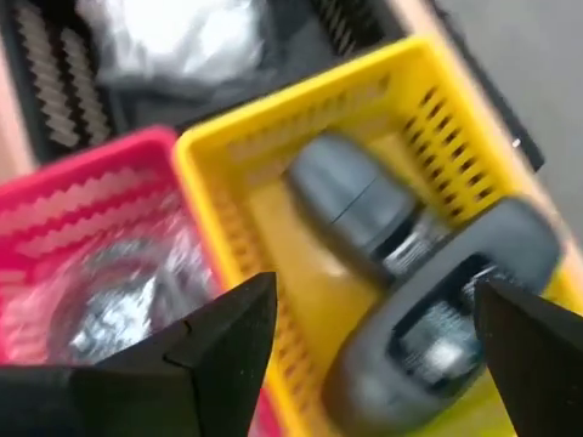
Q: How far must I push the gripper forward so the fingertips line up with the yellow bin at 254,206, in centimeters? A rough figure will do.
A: About 9 cm.
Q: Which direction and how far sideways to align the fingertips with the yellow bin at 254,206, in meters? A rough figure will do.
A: Left 0.05 m.
